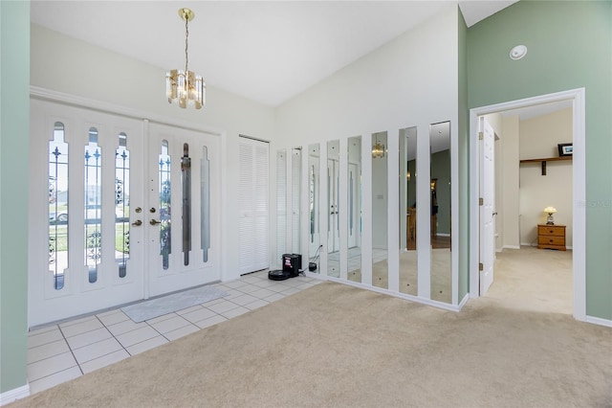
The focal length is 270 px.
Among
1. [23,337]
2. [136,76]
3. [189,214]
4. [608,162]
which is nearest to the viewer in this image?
[23,337]

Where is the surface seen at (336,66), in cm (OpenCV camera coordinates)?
(41, -189, 371)

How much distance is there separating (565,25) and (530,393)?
332 centimetres

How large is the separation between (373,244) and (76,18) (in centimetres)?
382

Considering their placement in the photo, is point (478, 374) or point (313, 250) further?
point (313, 250)

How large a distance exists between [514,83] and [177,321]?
4315 millimetres

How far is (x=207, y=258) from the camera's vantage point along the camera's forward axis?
3818 millimetres

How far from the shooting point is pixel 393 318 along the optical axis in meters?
2.71

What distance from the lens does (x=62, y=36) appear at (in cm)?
259

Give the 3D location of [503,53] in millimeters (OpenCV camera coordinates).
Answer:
(2189, -1669, 2990)

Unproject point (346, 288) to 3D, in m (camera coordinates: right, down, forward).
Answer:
(0.54, 1.13, 3.61)

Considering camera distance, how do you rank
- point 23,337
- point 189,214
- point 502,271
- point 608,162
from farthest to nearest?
1. point 502,271
2. point 189,214
3. point 608,162
4. point 23,337

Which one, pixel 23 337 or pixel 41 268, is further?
pixel 41 268

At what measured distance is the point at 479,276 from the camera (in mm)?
3301

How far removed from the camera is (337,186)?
12.8 feet

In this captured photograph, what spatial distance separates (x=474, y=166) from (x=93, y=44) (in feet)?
14.3

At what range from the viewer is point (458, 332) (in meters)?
2.42

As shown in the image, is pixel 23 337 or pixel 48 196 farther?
pixel 48 196

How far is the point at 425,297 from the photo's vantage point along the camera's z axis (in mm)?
3080

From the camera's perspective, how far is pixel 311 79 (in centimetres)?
394

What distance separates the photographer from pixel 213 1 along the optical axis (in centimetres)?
242

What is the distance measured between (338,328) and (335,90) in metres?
3.08

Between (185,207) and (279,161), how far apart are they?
5.65 feet
